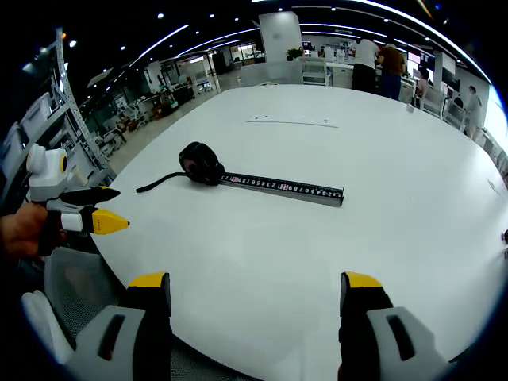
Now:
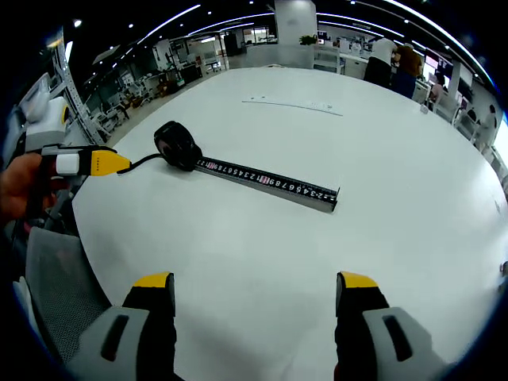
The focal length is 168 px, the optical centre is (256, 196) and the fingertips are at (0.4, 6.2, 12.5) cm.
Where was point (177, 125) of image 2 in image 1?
[202, 145]
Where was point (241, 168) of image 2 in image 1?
[263, 179]
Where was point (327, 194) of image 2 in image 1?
[335, 192]
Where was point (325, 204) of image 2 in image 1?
[334, 200]
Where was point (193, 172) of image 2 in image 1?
[218, 186]
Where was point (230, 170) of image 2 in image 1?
[253, 181]
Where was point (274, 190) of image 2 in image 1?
[292, 194]
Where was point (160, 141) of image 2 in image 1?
[186, 160]
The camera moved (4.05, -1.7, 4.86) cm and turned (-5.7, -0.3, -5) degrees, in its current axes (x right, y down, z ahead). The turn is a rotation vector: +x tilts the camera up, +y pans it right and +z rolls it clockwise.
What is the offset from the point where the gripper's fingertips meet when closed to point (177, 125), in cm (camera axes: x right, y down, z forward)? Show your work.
Same point in image 1: (202, 145)
Lens distortion: too large to triangulate
Depth by eye ≈ 24.8 cm
Right of the camera ≈ -13.7 cm
Down from the camera ≈ -12.1 cm
From the fingertips = (right, down, depth) − fingertips = (-13.7, -12.1, 24.8) − (0.4, 6.2, 12.5) = (-14.1, -18.3, 12.3) cm
Between the fingers? no
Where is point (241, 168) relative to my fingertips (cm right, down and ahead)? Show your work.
Same point in image 1: (263, 179)
Lens distortion: small
With the camera's turn undone = (263, 179) rotated by (5.7, 0.3, 5) degrees = (266, 163)
Parallax in x = 266 − 241 = 25 px
Pixels from centre = 266 − 256 = 10 px
Depth = (focal length × move right − pixels from centre × move ahead) / parallax = (168 × 4.05 − 10 × 4.86) / 25 = (680.4 − 48.6) / 25 = 631.8 / 25 = 25.3 cm
Right of the camera = (x − centre x) × depth / focal length = (241 − 256) × 25.3 / 168 = -2.3 cm
Down from the camera = (y − centre y) × depth / focal length = (168 − 196) × 25.3 / 168 = -4.2 cm
From the fingertips = (right, down, depth) − fingertips = (-2.3, -4.2, 25.3) − (0.4, 6.2, 12.5) = (-2.7, -10.4, 12.8) cm
Between the fingers? no
